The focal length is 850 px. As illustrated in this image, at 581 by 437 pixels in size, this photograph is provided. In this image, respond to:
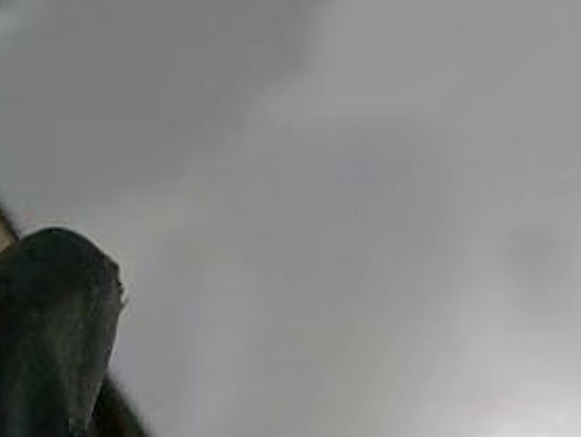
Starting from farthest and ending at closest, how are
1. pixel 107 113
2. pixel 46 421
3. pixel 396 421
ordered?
pixel 107 113 > pixel 396 421 > pixel 46 421

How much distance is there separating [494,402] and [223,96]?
110 millimetres

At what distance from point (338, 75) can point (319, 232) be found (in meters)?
0.05

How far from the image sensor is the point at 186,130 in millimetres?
225

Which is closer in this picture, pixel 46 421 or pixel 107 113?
pixel 46 421

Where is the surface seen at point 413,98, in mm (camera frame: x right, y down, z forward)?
(34, -33, 231)

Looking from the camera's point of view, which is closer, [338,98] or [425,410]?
[425,410]

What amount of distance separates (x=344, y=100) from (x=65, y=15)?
0.09 meters

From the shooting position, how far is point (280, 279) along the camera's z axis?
197 millimetres

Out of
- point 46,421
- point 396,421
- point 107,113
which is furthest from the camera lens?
point 107,113

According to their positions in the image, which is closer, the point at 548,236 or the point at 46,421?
the point at 46,421

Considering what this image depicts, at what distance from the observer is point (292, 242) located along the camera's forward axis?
20.3 cm

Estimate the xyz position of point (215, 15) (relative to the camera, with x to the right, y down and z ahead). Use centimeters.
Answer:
(-2.2, -6.0, 25.3)

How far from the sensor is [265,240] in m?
0.20

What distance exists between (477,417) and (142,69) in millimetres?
133

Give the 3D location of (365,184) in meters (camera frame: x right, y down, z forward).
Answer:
(0.019, -0.009, 0.213)

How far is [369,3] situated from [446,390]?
0.424 feet

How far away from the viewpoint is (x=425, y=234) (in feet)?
0.67

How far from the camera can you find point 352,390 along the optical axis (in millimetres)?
179

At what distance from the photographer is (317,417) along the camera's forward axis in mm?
175

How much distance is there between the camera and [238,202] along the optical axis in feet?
0.69

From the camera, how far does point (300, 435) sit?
0.566 ft

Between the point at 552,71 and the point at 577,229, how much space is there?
56 millimetres
